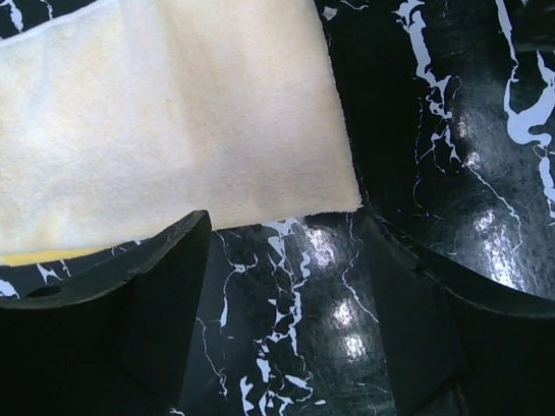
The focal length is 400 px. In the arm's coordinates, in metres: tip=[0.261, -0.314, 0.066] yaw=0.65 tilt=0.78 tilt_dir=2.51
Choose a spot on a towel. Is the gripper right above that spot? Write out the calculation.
Towel: pixel (164, 101)
Spot straight below the gripper: (307, 209)
Offset right in the picture ≈ -0.074 m
Offset up in the picture ≈ 0.050 m
Picture right, in the arm's axes = (cos(yaw), sin(yaw)) = (cos(0.65), sin(0.65)) = (0.796, 0.605)
Picture up, in the arm's axes = (-sin(yaw), cos(yaw)) = (-0.605, 0.796)
Move = offset right × picture right + offset up × picture up = -0.074 × (0.796, 0.605) + 0.050 × (-0.605, 0.796) = (-0.089, -0.005) m
New position = tip + move = (0.261, -0.314) + (-0.089, -0.005) = (0.172, -0.319) m
Distance to move = √((-0.089)² + (-0.005)²) = 0.089 m
Lined up (within 0.02 m)? 0.089 ≥ 0.02, so no
